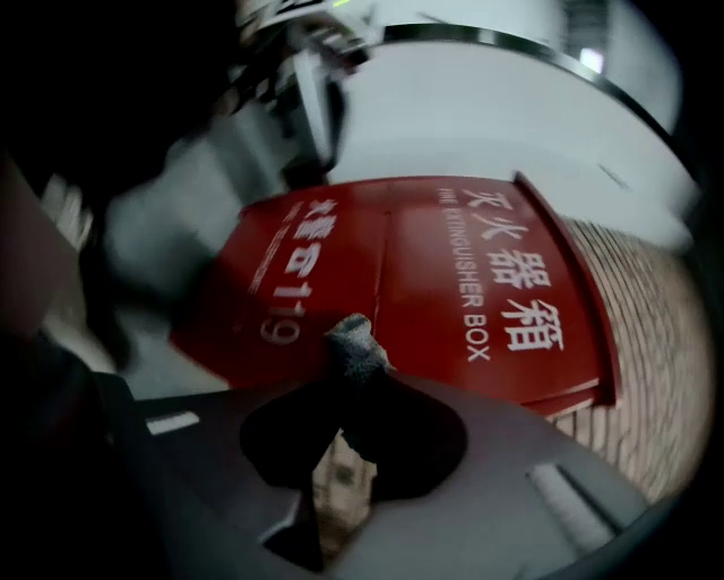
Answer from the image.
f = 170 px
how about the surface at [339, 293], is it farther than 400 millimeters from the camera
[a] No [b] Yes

a

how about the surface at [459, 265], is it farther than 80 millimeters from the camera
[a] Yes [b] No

a

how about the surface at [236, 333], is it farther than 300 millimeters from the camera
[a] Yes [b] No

b

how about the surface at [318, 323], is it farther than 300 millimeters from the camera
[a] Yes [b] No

b

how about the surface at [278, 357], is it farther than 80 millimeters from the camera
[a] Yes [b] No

a

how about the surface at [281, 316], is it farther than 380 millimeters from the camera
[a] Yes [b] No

b

